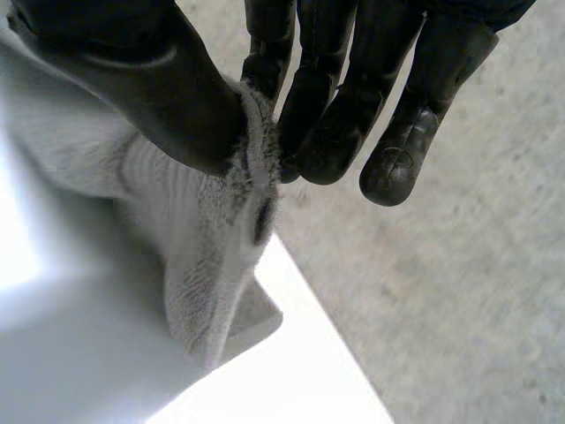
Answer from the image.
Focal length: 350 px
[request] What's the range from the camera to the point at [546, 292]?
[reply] 479 mm, roughly.
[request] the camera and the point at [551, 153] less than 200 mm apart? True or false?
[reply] False
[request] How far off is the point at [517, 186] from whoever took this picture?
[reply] Its depth is about 485 mm.
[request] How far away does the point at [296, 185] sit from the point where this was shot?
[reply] Roughly 599 mm.
